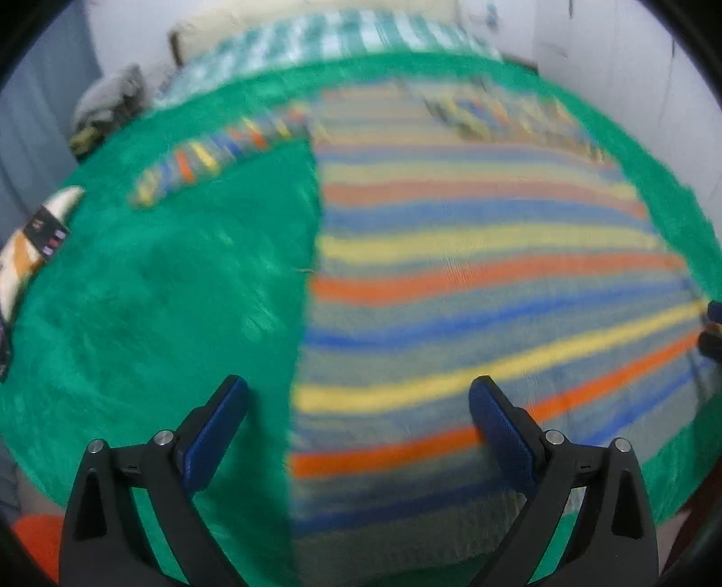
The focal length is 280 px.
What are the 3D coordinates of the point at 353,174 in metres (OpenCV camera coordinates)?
(-0.002, -0.094, 0.194)

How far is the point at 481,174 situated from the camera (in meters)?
0.188

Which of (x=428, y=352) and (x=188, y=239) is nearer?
(x=428, y=352)

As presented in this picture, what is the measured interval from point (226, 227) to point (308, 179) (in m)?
0.074

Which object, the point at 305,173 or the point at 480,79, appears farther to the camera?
the point at 480,79

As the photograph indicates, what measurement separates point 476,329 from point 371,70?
1.951 ft

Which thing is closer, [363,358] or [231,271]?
[363,358]

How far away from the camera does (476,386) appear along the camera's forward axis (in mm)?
98

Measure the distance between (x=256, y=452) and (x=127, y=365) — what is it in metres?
0.106

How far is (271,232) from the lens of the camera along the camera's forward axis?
17.4cm

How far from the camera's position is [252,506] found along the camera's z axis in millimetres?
89

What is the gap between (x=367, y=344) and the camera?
12.0cm

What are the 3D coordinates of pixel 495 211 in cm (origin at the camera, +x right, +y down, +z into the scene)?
(9.3, -5.9, 16.3)

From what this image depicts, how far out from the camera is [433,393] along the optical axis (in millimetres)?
107

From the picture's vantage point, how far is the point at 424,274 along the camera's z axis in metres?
0.138

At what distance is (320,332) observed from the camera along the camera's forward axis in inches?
4.86

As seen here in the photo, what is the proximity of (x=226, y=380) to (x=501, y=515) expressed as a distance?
0.412 feet
